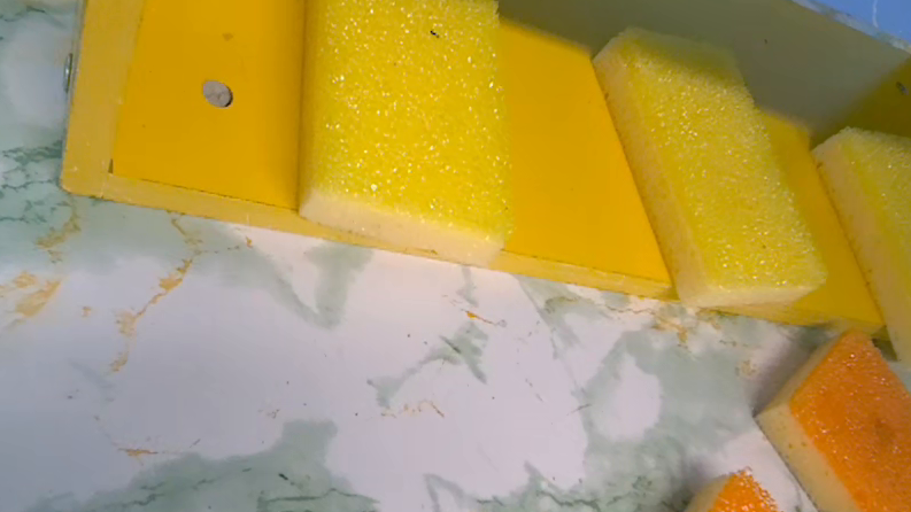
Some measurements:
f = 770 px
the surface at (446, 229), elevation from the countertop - 2.7 cm
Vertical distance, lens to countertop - 20.8 cm
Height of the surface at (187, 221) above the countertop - 0.0 cm
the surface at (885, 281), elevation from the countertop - 1.9 cm
